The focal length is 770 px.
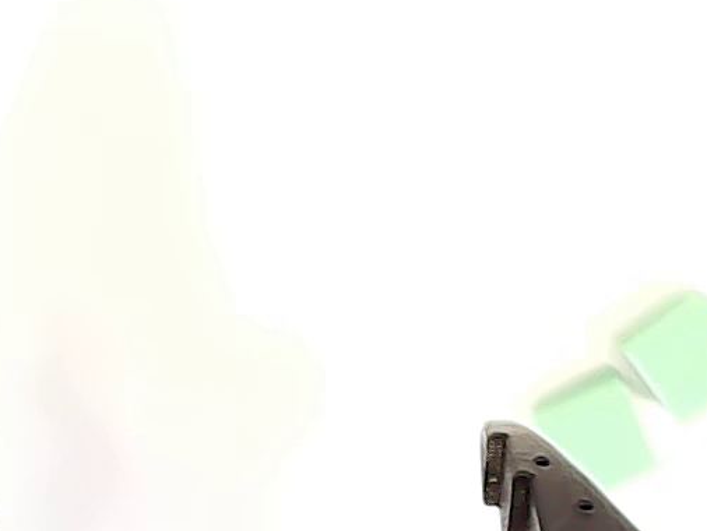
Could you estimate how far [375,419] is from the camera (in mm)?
197

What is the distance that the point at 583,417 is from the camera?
0.186 m

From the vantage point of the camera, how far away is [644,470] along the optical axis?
0.597ft

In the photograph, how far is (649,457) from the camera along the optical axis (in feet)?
0.597

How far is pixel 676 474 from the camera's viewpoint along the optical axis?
18.1 cm

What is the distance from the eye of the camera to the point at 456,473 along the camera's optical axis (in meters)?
0.193

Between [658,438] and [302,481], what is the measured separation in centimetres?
9.6

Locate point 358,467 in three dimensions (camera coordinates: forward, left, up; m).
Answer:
(0.198, -0.001, -0.053)

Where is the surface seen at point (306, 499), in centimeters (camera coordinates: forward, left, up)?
(20.0, 1.3, -6.3)

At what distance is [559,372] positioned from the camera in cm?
18.9

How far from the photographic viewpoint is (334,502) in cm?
19.9

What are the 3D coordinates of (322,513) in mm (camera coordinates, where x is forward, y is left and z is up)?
(199, 9, -67)

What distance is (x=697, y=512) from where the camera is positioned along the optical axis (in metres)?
0.180
